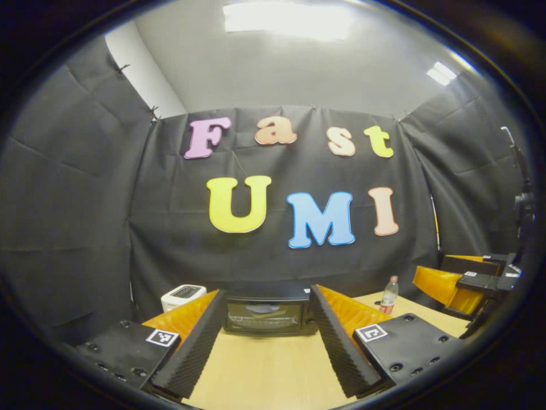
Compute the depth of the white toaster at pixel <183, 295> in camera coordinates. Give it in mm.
569 mm
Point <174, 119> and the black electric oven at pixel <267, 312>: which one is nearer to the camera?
the black electric oven at pixel <267, 312>
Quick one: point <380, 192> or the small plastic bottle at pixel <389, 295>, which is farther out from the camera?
point <380, 192>
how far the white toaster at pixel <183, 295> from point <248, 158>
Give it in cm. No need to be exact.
88 cm
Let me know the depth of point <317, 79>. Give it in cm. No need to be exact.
197 cm
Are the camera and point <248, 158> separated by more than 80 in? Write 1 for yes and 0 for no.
0
